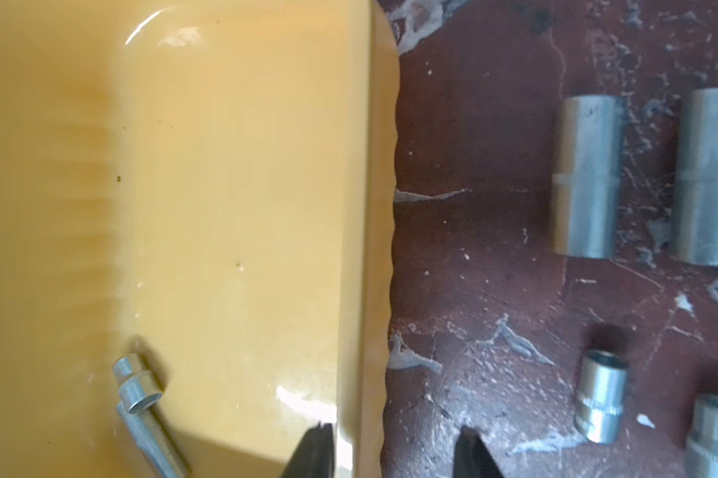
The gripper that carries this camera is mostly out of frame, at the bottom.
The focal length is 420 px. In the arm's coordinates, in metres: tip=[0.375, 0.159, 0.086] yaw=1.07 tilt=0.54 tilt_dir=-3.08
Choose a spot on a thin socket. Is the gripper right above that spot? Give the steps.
Thin socket: at (713, 131)
Spot straight below the gripper: (448, 345)
Gap right in the image ≈ 0.080 m
Gap up in the image ≈ 0.071 m
Image right, in the arm's axes = (cos(yaw), sin(yaw)) = (cos(1.07), sin(1.07)) = (0.480, 0.877)
Image up, in the arm's axes = (-sin(yaw), cos(yaw)) = (-0.877, 0.480)
Move = gap right × image right + gap up × image up = 0.080 × (0.480, 0.877) + 0.071 × (-0.877, 0.480) = (-0.024, 0.104) m
New position = tip + move = (0.375, 0.159) + (-0.024, 0.104) = (0.351, 0.263) m
Distance to move = √((-0.024)² + 0.104²) = 0.107 m
Lined up (within 0.02 m)? 0.107 ≥ 0.02, so no
